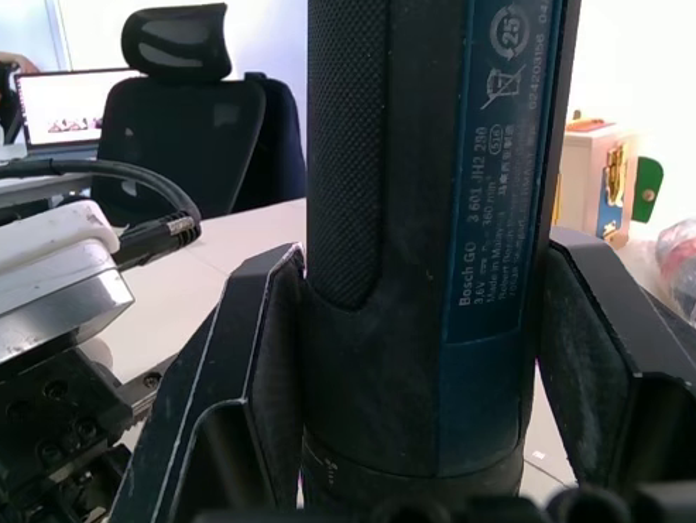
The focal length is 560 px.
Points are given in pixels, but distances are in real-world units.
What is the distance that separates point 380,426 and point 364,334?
1.5cm

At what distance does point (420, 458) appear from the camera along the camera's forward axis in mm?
84

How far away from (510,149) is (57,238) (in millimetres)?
96

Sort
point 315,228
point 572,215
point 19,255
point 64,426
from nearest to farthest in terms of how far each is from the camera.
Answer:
point 315,228, point 19,255, point 64,426, point 572,215

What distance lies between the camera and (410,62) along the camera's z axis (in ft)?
0.215

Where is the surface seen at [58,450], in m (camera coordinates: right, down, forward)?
(-0.074, 0.048, 0.144)

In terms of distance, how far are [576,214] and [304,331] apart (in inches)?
18.55

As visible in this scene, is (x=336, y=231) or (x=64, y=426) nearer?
(x=336, y=231)

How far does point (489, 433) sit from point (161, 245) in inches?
4.10

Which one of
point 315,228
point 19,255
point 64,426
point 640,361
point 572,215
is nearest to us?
point 640,361

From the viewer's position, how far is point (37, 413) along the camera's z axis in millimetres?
145

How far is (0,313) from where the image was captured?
0.116 m

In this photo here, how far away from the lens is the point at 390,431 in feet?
0.274

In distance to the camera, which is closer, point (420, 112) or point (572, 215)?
point (420, 112)

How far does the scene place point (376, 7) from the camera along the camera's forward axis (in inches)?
2.56

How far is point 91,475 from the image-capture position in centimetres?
15.2

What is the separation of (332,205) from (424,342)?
23 mm

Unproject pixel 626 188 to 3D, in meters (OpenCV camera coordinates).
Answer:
(0.279, -0.073, 0.543)

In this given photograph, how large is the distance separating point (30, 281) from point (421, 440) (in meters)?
0.088

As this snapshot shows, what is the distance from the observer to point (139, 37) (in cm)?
110.8

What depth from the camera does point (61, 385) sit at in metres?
0.150

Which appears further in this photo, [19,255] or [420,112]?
[19,255]

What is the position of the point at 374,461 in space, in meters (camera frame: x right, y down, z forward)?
(0.004, 0.031, 0.086)
